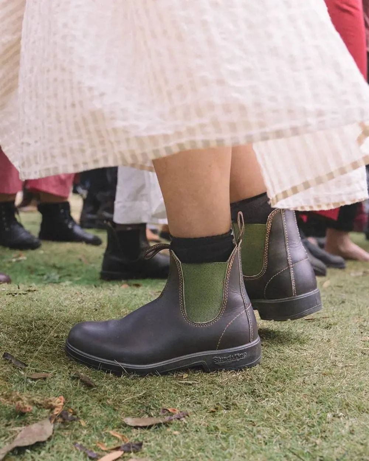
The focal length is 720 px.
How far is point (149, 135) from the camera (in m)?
0.853
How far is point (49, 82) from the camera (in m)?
0.909
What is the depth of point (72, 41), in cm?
89.5
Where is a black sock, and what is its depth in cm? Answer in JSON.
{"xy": [203, 248], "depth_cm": 102.7}
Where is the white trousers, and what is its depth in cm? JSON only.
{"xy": [138, 197], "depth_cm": 179.9}
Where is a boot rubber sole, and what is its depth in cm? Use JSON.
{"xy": [179, 363], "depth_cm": 101.8}
